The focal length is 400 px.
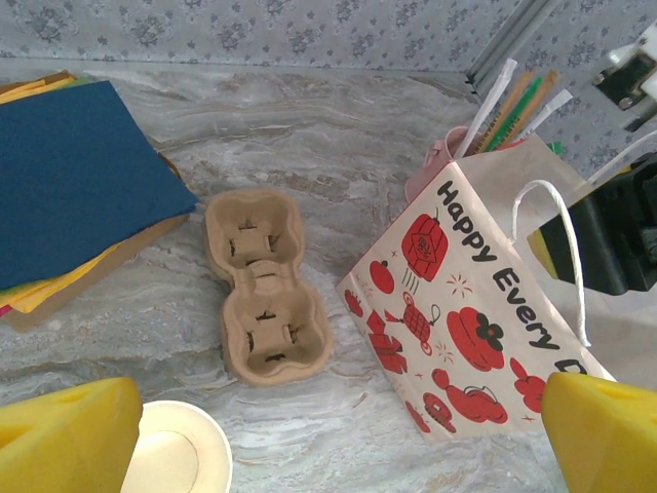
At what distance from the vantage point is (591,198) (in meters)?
0.22

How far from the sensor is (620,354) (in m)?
0.35

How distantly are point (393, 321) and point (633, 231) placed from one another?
24.6 cm

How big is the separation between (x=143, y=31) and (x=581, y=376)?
2.108ft

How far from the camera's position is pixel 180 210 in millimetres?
400

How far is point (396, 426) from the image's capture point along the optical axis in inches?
18.12

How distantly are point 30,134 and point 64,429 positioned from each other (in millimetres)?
443

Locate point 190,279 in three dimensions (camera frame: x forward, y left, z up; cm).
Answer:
(45.2, 16.1, -3.7)

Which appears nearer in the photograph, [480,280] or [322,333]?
[480,280]

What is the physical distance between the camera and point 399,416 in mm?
467

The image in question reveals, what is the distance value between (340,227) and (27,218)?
347 mm

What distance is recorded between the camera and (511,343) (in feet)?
0.96

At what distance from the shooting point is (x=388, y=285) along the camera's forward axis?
407 mm

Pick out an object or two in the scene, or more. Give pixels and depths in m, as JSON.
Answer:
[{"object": "bag", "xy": [462, 329], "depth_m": 0.331}]

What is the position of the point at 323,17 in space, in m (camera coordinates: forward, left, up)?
(0.627, 0.015, 0.359)

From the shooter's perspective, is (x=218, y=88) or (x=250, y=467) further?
(x=218, y=88)

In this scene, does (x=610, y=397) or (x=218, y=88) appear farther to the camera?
(x=218, y=88)

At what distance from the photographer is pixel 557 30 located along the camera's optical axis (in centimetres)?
72.9
